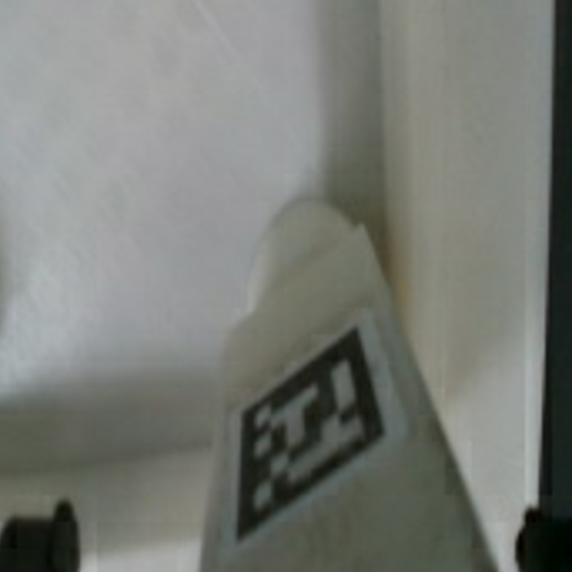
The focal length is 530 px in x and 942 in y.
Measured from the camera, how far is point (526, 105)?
10.2 centimetres

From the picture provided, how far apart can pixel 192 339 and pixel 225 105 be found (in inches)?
1.36

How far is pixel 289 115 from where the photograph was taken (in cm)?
12.5

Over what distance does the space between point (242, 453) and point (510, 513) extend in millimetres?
69

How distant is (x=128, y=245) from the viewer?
0.424 feet

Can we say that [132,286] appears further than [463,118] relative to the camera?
Yes

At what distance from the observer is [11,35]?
119 mm

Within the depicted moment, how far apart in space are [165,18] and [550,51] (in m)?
0.08

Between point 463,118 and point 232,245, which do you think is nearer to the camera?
point 463,118

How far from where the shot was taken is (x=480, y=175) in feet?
0.34

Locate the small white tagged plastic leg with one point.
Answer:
[319, 409]

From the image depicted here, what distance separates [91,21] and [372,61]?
65 millimetres

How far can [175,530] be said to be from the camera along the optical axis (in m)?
0.12

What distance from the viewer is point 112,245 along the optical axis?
0.13 metres

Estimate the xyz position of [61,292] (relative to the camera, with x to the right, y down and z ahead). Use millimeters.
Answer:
(-56, 1, 130)

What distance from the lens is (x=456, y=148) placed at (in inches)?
4.05

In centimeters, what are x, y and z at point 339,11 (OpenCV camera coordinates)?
(1.2, -3.5, 12.2)
